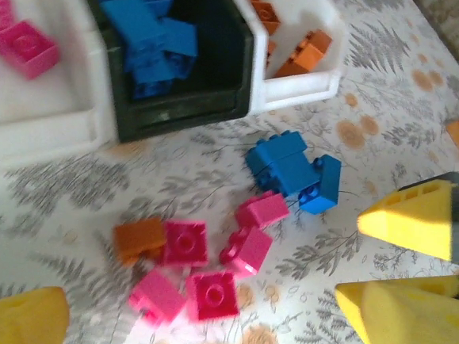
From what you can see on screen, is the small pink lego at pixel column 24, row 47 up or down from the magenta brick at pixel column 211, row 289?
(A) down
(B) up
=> (B) up
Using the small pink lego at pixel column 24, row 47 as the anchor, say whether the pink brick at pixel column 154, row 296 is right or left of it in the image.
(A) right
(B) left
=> (A) right
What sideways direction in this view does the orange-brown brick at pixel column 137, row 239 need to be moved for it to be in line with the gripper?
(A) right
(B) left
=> (A) right
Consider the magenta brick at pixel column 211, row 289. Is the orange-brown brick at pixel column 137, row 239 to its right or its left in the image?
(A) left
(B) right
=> (A) left
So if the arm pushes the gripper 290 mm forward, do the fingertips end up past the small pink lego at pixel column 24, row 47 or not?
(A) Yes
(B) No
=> (A) Yes
